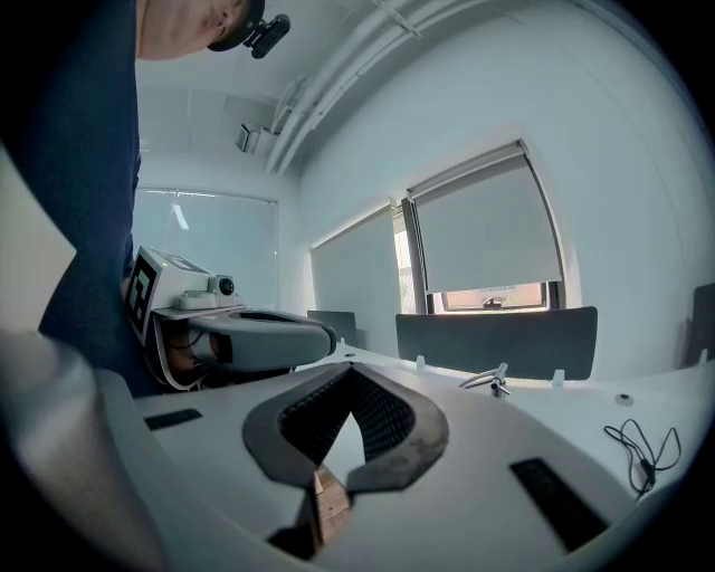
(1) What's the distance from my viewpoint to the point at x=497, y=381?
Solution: ~6.6 in
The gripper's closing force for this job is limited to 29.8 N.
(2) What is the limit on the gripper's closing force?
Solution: 29.8 N
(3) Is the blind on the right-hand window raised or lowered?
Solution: It is mostly lowered, with a gap left at the bottom.
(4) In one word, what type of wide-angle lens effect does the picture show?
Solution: Fisheye
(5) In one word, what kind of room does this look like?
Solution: Office
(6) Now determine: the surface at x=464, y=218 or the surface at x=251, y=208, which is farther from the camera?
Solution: the surface at x=251, y=208
